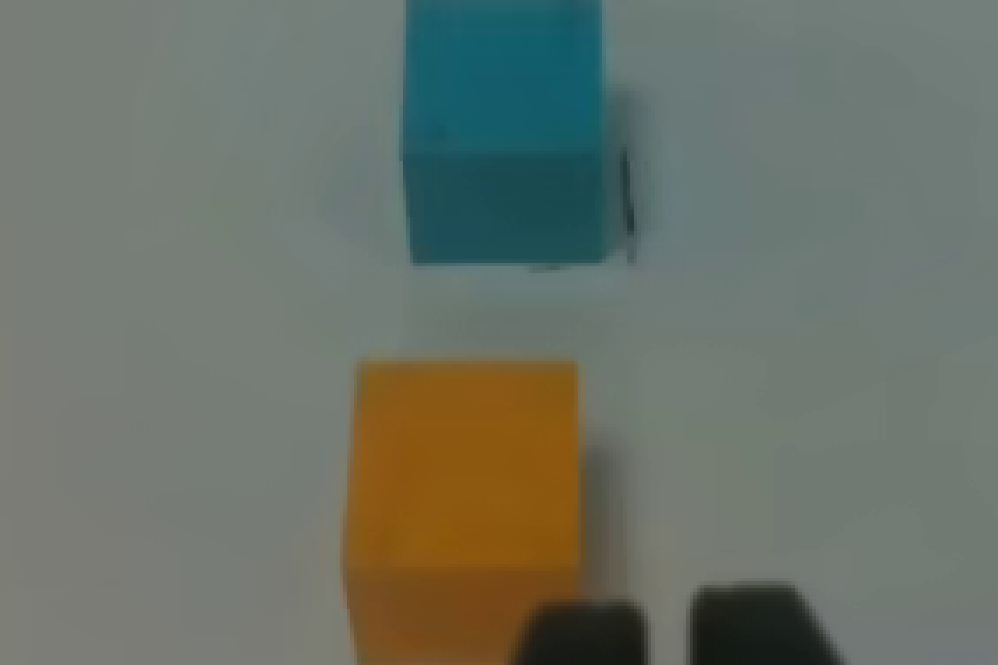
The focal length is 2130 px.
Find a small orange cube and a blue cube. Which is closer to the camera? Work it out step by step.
Small orange cube: at (467, 442), depth ≈ 37.3 cm
Blue cube: at (506, 152), depth ≈ 41.4 cm
Depths: 37.3 < 41.4
Closer to the camera: small orange cube
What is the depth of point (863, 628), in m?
0.393
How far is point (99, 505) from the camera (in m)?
0.406
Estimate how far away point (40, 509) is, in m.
0.406
